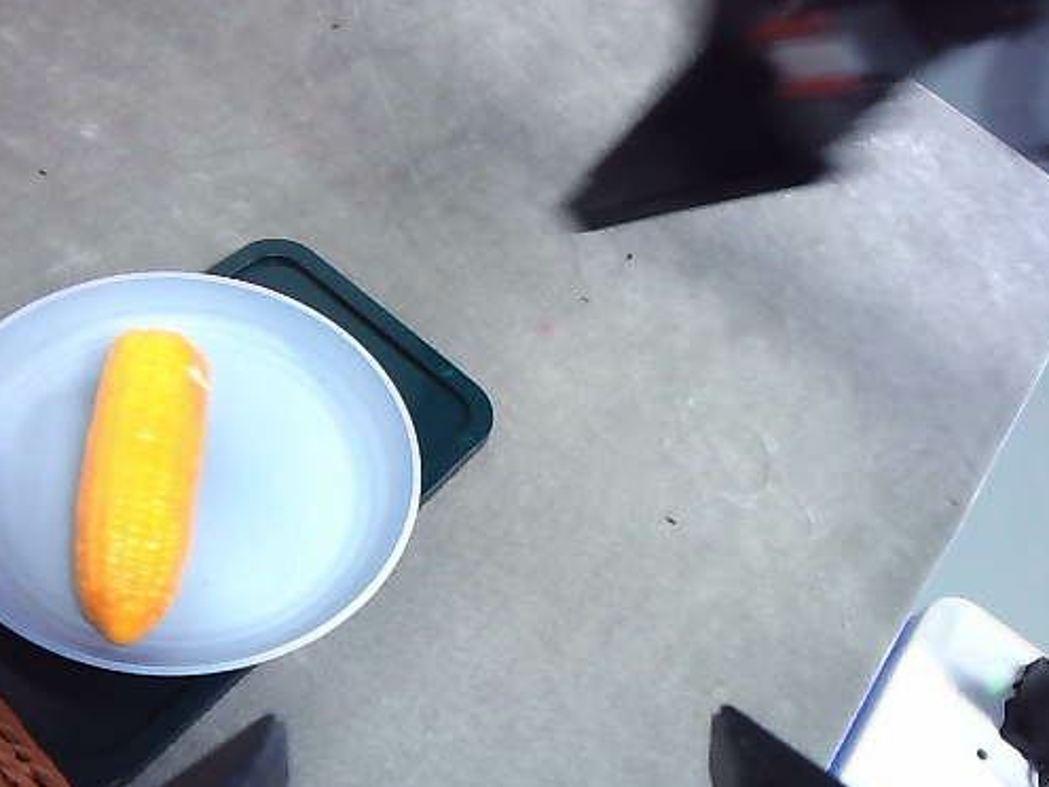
Prompt: Okay, and how long is the corn?
A. 13.9 cm B. 23.0 cm
Response: A

Prompt: When you look at this picture and think about how far things are from the camera, which would you say is nearer, the corn or the plate?
A. the plate B. the corn
Response: B

Prompt: Looking at this photo, what's the depth of the white box?
A. 5.1 cm B. 47.3 cm C. 10.7 cm D. 22.5 cm
Response: B

